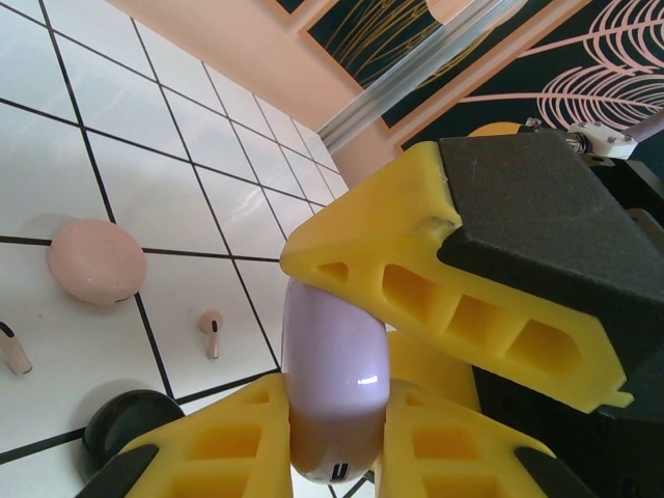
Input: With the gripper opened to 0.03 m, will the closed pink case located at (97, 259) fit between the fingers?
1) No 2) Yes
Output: 1
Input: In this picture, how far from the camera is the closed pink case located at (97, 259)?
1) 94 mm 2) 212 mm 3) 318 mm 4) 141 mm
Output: 2
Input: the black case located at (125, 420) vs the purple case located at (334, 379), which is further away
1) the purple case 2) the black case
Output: 2
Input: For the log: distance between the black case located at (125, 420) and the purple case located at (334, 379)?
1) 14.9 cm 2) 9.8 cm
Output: 1
